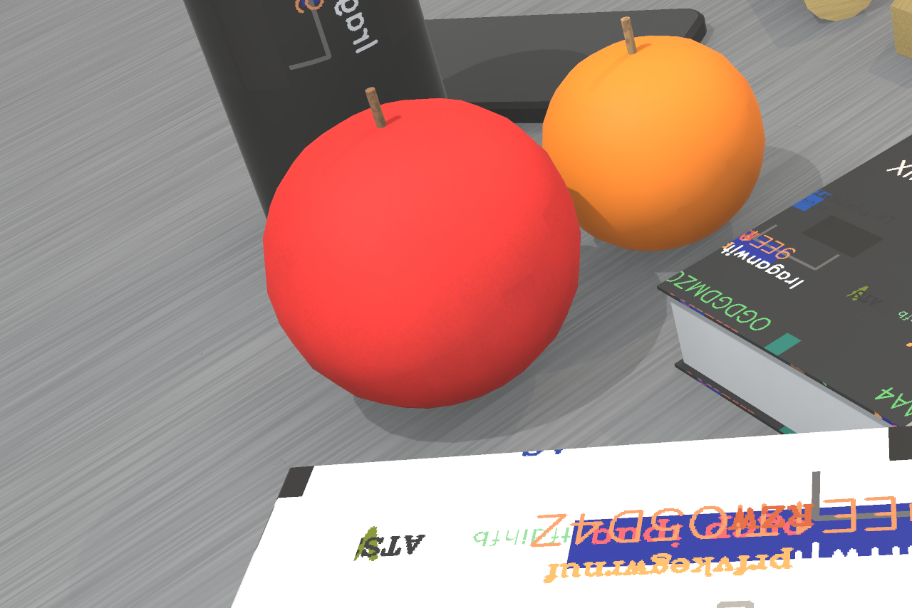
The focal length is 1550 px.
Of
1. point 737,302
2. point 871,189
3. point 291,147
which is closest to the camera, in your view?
point 737,302

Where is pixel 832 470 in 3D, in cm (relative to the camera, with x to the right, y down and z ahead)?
(6.0, 2.6, 24.6)

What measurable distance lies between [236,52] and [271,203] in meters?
0.071

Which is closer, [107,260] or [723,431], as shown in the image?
[723,431]

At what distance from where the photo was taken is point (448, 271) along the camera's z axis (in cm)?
36.3

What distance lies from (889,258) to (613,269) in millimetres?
94

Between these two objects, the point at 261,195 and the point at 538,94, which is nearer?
the point at 261,195

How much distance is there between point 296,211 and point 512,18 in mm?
235

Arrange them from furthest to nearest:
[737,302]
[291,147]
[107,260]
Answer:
[107,260], [291,147], [737,302]

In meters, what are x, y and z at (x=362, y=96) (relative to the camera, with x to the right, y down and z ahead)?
(-0.027, -0.060, 0.450)

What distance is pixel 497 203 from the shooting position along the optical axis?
14.49 inches

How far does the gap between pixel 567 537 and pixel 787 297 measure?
0.138m

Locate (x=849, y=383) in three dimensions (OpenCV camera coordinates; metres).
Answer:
(0.085, 0.017, 0.335)

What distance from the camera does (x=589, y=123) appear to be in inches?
16.32

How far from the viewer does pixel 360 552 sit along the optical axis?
259 mm

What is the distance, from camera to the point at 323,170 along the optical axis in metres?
0.378

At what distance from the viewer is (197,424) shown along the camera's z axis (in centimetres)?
43.3

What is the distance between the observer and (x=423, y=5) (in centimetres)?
64.3

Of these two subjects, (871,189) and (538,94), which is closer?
(871,189)

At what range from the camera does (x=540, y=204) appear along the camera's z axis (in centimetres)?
37.6

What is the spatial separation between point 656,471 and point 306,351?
0.150 metres

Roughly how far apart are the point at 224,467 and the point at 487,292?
0.312 ft

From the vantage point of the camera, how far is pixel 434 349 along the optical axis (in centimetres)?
37.0
